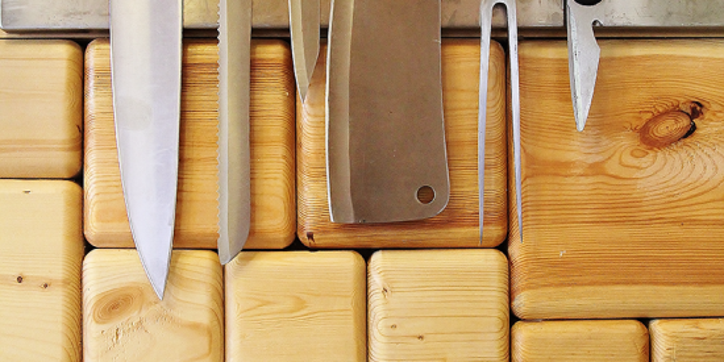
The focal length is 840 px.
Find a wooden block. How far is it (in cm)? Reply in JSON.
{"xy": [199, 150], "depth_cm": 58.5}
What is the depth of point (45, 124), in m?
0.585
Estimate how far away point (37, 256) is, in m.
0.583
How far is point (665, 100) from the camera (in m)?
0.594
